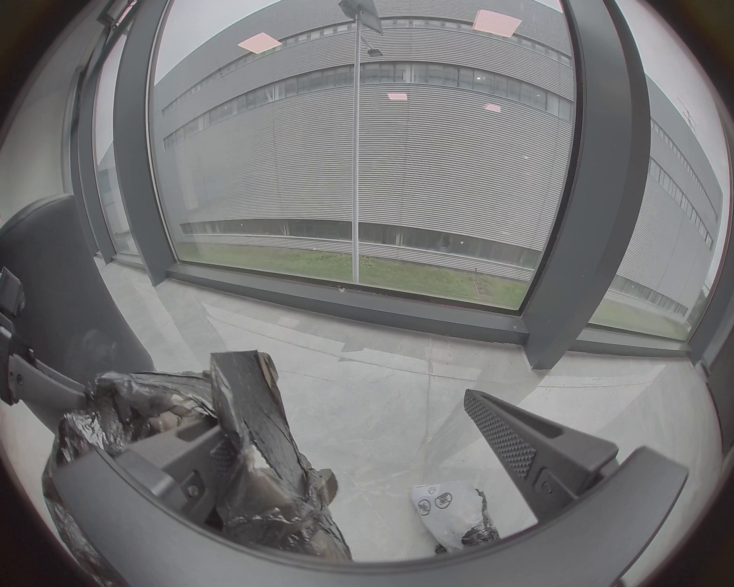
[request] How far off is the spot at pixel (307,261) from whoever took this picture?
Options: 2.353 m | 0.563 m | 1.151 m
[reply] 0.563 m
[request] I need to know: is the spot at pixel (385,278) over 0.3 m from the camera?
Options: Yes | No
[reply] Yes
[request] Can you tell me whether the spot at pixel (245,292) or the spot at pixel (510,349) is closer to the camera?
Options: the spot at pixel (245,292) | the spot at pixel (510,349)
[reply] the spot at pixel (510,349)
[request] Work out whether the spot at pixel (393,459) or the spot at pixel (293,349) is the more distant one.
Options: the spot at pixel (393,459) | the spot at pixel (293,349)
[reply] the spot at pixel (293,349)
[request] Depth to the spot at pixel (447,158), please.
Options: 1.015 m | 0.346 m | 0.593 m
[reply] 0.346 m
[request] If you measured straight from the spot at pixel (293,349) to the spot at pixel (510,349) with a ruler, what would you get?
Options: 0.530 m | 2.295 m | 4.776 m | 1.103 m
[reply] 0.530 m
